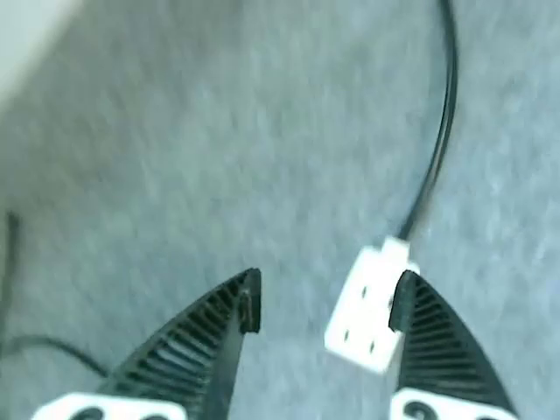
Query: How far is the point at (182, 213) from me, looking through this camera (centimetres)? Don't use digits.
Result: twenty-three centimetres
Query: the point at (15, 360) vs the point at (491, 280), which is further away
Result: the point at (15, 360)
Query: Distance of the point at (27, 194) from the lens (centimetres)? Don't use digits.
Result: twenty-six centimetres
